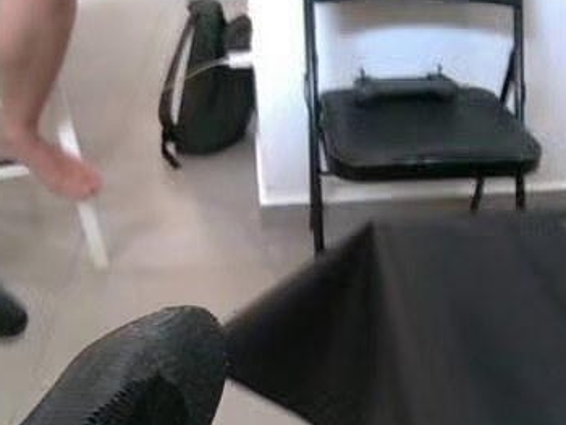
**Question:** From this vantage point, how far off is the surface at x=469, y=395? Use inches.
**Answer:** 9.4 inches.

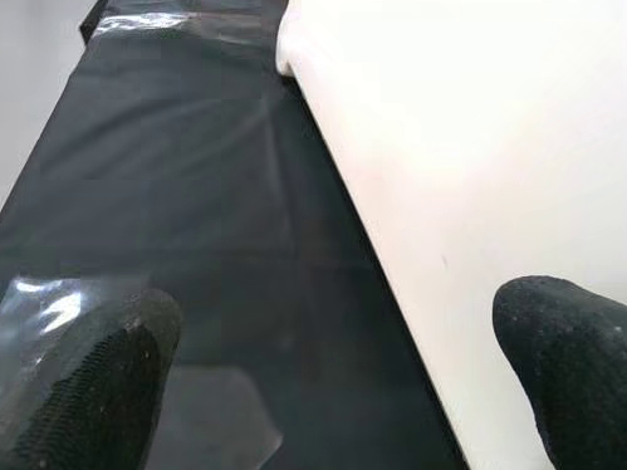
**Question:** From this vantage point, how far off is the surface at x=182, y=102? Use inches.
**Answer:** 16.4 inches.

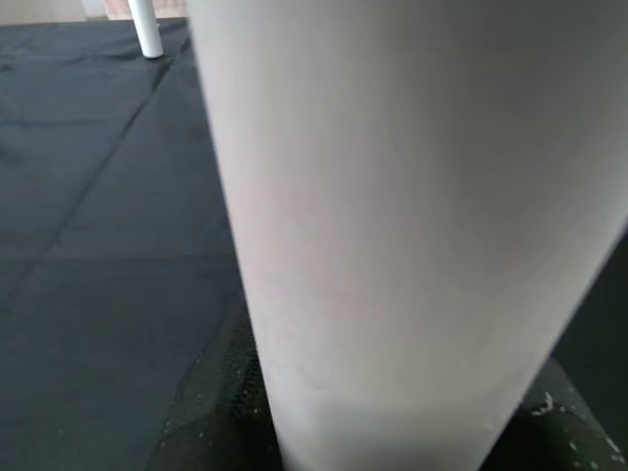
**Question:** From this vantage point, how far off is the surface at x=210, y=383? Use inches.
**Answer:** 2.5 inches.

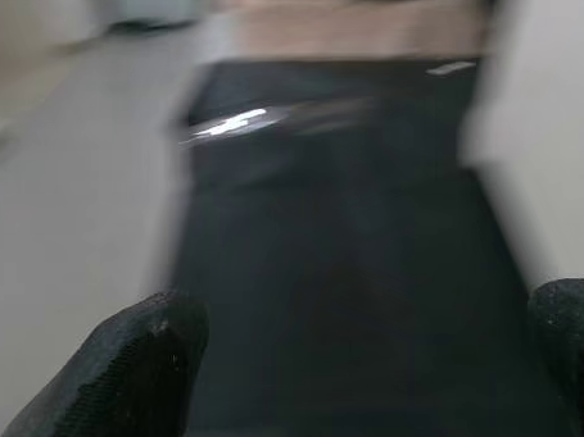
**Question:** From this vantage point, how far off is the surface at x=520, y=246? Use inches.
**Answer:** 14.8 inches.

